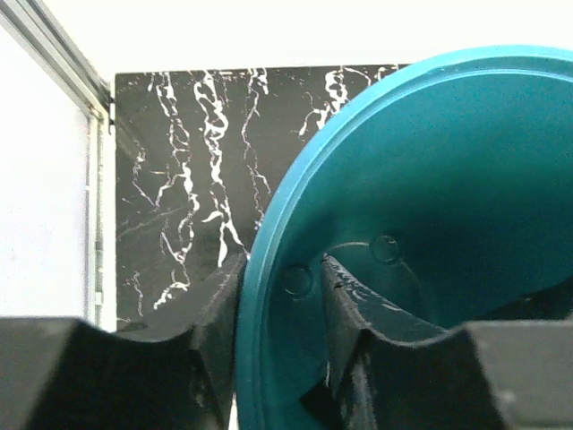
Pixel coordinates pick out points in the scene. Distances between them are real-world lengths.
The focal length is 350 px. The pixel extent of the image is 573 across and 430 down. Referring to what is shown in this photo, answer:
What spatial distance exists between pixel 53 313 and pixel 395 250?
326 mm

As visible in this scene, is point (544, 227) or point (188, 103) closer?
point (544, 227)

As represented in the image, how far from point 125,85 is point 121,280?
0.769 ft

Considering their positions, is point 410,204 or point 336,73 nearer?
point 410,204

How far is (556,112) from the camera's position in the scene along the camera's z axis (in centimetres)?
16.7

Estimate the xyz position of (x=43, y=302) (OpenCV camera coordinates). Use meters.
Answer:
(-0.228, 0.078, 0.322)

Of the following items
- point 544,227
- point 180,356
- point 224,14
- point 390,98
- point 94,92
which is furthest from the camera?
point 94,92

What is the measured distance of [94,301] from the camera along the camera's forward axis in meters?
0.40

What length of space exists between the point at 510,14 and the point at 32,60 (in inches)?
20.13

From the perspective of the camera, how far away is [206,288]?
10.4cm

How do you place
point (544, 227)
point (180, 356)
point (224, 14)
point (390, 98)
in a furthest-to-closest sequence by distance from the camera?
point (224, 14) > point (544, 227) > point (390, 98) > point (180, 356)

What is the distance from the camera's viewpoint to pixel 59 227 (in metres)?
0.36

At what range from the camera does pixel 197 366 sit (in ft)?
0.25

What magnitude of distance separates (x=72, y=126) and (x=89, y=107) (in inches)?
1.43

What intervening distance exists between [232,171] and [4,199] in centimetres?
21.3

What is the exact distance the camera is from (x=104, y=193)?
0.42 m

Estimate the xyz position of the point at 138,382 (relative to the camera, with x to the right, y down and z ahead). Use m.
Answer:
(-0.022, 0.025, 0.052)

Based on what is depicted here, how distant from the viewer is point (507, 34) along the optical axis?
43.2 cm

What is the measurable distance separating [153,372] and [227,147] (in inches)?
14.89

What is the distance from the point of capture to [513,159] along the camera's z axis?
0.627 ft

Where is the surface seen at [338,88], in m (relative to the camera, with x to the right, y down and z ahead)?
(0.065, -0.167, 0.446)

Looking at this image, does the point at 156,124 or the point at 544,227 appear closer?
the point at 544,227

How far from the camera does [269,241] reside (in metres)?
0.12
